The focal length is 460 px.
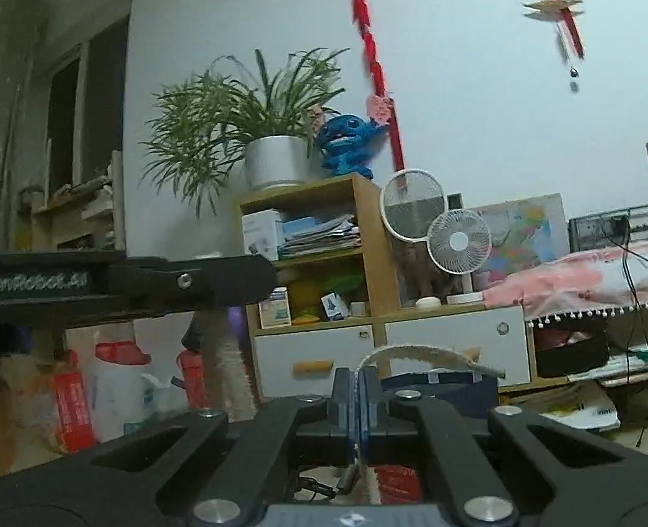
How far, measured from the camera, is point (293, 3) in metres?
1.687

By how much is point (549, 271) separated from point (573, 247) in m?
0.254

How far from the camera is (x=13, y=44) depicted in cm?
218.4

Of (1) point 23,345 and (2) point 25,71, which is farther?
(2) point 25,71

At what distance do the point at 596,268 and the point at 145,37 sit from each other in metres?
2.232

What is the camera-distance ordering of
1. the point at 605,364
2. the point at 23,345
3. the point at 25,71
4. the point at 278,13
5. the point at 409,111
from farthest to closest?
the point at 25,71 → the point at 278,13 → the point at 409,111 → the point at 605,364 → the point at 23,345

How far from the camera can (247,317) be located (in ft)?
4.611

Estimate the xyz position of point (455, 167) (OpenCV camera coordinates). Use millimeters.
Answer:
(421, -312, 1429)

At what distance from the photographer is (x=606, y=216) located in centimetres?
122.0

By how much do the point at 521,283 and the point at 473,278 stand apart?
0.910ft

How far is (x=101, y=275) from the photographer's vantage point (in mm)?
146

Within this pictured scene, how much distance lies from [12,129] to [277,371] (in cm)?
230.8

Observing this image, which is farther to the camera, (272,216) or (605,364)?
(272,216)

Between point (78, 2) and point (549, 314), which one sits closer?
point (549, 314)

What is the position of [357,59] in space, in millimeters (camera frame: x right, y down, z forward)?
(114, -746, 1571)

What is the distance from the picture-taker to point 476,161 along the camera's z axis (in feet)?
4.599

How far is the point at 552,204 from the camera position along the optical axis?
129.3cm

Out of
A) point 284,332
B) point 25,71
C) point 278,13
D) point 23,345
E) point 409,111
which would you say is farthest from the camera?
point 25,71

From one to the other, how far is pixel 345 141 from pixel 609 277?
0.897 metres

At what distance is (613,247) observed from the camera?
3.795 feet

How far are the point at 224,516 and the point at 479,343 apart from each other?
1141mm

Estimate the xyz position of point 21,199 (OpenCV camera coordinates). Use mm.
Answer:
(-1876, -394, 2395)

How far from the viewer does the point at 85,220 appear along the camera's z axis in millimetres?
2126
